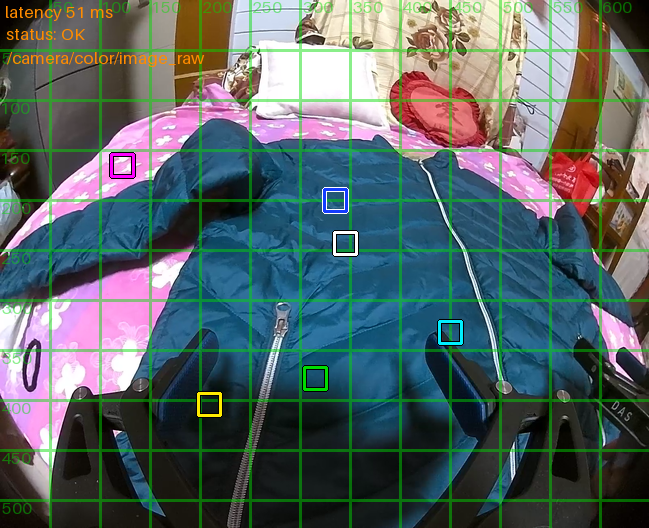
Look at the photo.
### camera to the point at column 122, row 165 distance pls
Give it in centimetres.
36.0 cm

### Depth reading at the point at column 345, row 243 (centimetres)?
22.7 cm

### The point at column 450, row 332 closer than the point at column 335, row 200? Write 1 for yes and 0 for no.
1

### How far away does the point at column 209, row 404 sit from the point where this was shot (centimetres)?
12.0 cm

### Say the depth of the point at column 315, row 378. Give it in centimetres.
14.2 cm

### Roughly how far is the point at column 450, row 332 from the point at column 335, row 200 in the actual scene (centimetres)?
18.9 cm

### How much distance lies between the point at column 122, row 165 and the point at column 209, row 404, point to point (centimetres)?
50.6 cm

